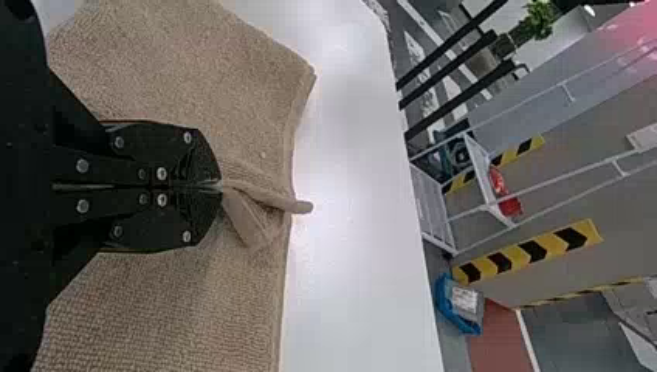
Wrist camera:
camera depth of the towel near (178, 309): 186 millimetres.
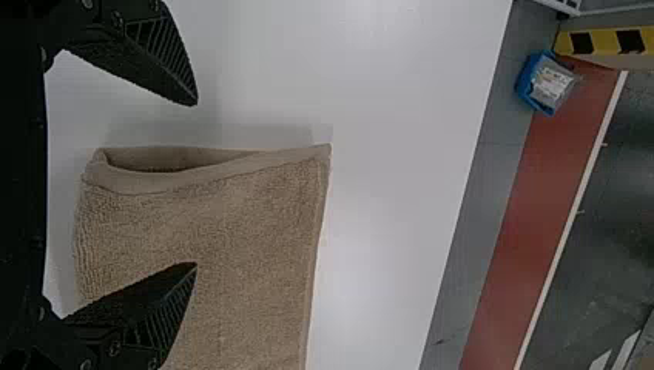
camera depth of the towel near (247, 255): 262 millimetres.
